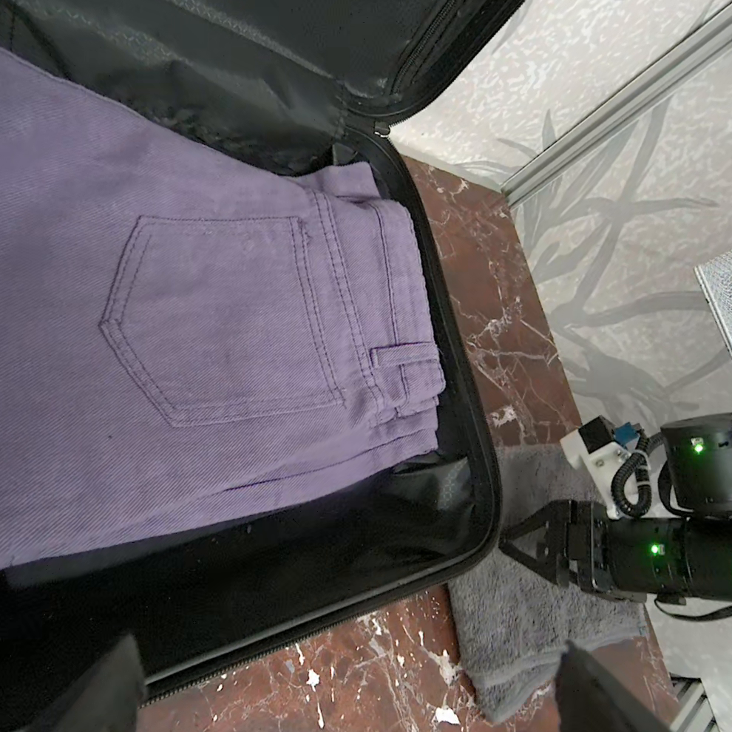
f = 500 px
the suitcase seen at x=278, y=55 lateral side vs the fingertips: left
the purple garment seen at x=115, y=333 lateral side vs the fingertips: left
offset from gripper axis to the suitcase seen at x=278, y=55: left by 4.3 cm and up by 12.9 cm
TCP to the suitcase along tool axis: 34.8 cm
